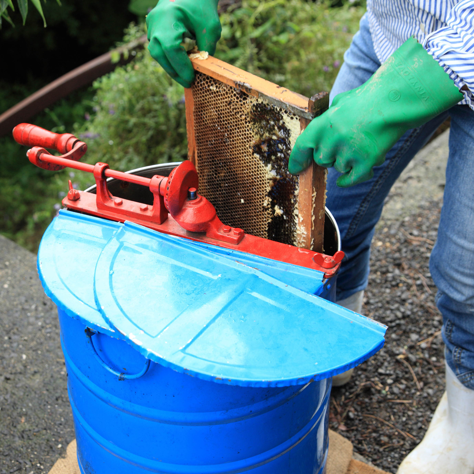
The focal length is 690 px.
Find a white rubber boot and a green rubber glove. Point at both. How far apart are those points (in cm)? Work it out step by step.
White rubber boot: pixel (358, 308), depth ≈ 154.7 cm
Green rubber glove: pixel (376, 114), depth ≈ 101.9 cm
Gap across the image ≈ 34.5 cm
Depth gap = 154.7 − 101.9 = 52.8 cm
Straight-line distance = √(gap across the image² + depth gap²) = √(34.5² + 52.8²) = 63.1 cm
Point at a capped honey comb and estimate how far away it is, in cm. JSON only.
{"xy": [254, 153], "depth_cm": 116.4}
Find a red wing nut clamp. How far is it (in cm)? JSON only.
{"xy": [329, 262], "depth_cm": 103.2}
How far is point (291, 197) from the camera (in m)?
1.14
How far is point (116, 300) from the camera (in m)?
0.94
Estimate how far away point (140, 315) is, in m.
0.93
